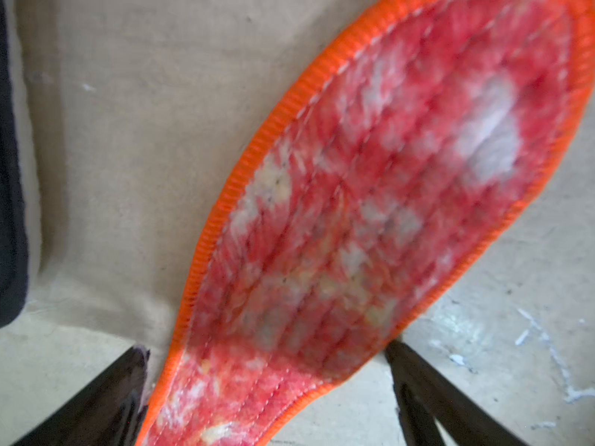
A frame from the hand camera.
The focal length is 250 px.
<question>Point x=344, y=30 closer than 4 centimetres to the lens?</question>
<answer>No</answer>
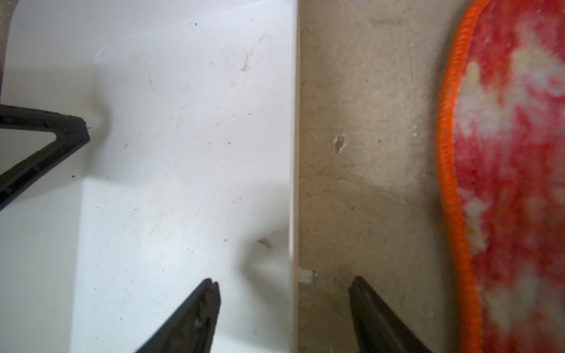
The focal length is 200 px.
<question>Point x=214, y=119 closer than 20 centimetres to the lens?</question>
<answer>Yes</answer>
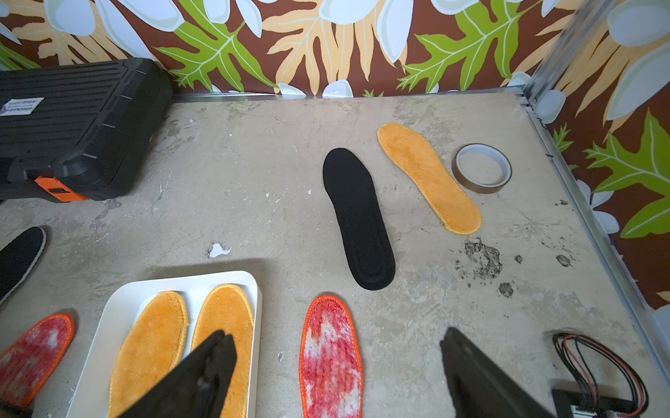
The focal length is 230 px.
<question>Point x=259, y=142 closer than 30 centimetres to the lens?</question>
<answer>No</answer>
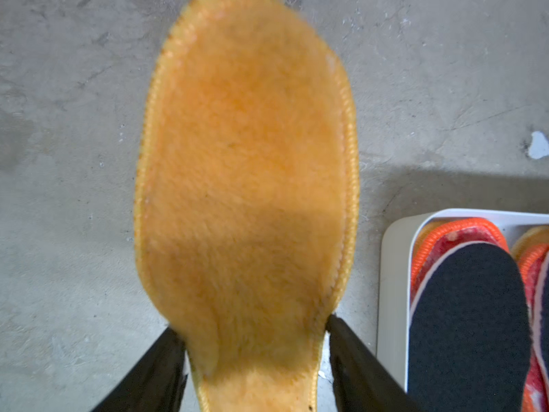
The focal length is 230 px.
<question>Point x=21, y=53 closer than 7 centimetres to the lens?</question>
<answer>No</answer>
